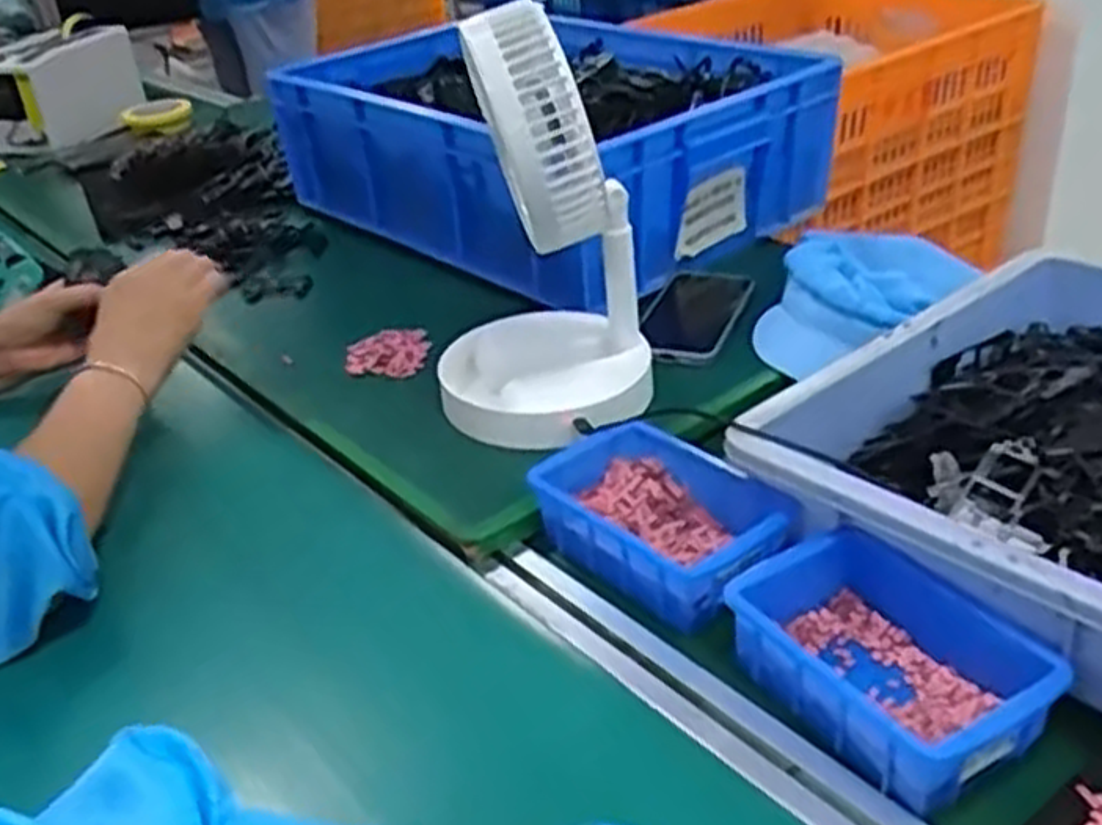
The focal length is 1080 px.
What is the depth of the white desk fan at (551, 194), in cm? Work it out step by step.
Edges: (540, 6), (538, 449)
True span ≈ 30.7 cm
Span in the image = sqrt((540 - 538)^2 + (449 - 6)^2) = 443 px
Depth = focal length * true span / span in the image = 1080 * 30.7 / 443 = 74.8 cm
